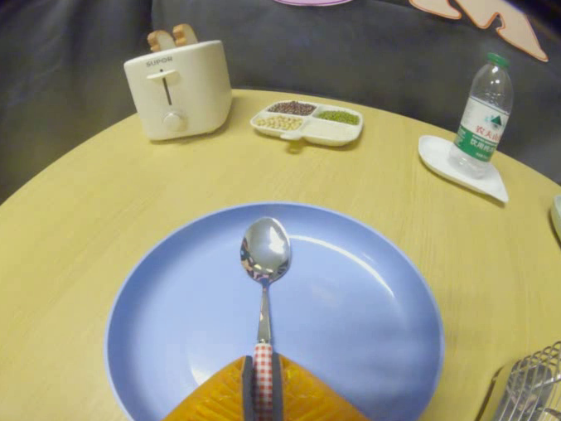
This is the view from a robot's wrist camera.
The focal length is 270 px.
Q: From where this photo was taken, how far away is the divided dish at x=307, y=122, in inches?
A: 15.2 in
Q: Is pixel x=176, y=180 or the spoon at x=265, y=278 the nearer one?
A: the spoon at x=265, y=278
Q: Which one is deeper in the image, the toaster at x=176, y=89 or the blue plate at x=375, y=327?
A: the toaster
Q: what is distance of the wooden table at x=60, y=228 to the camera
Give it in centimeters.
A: 24.8 cm
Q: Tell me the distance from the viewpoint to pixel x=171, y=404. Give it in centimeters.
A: 10.8 cm
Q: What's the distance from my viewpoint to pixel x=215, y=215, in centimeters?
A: 21.0 cm
